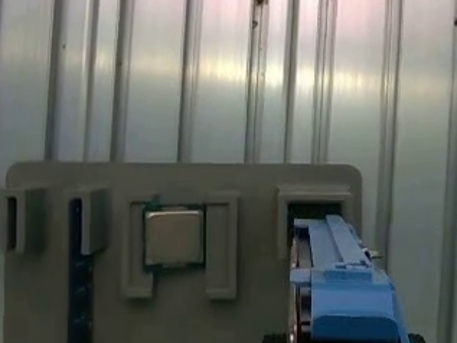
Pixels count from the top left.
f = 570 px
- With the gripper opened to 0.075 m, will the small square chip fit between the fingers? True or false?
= True.
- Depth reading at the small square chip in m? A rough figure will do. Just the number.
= 0.32
